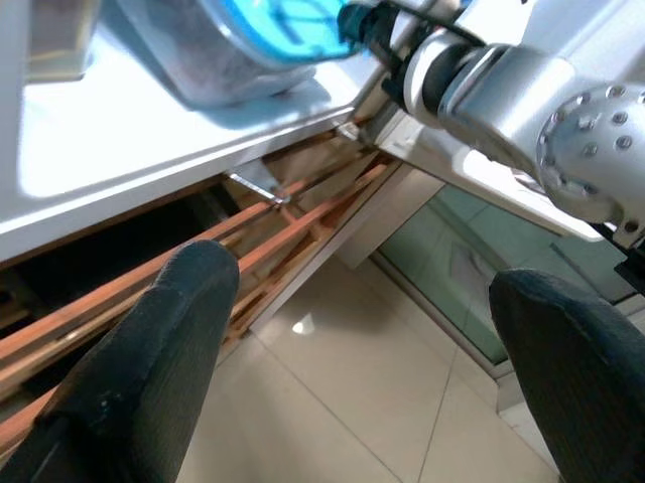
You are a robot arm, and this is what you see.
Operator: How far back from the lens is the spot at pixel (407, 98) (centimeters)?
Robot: The range from the camera to the spot at pixel (407, 98) is 27.0 centimeters.
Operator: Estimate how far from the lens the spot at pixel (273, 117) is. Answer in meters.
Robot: The distance from the camera to the spot at pixel (273, 117) is 0.307 meters.
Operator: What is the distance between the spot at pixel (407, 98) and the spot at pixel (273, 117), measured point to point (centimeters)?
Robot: distance from the spot at pixel (407, 98) to the spot at pixel (273, 117) is roughly 10.0 centimeters
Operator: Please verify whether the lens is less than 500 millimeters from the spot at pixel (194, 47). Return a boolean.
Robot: True
